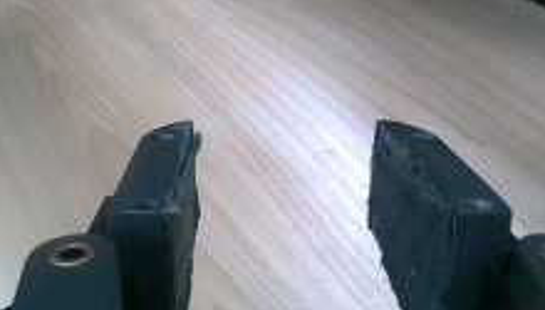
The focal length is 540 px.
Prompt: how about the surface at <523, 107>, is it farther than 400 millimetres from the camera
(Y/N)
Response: N

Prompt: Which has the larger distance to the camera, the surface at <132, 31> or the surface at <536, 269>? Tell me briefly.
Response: the surface at <132, 31>

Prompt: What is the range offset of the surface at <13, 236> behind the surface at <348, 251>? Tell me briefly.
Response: Around 45 millimetres deeper.

